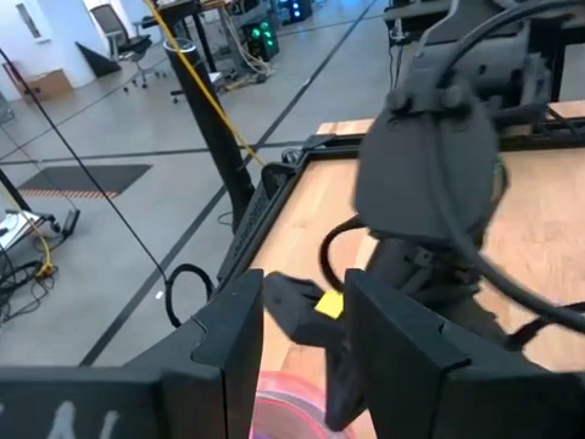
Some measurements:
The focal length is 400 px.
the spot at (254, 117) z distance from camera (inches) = 142.9
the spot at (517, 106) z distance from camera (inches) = 8.9
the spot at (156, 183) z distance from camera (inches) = 117.8
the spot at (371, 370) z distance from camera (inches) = 3.5
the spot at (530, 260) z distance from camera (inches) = 19.6
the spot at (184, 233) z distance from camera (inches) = 92.4
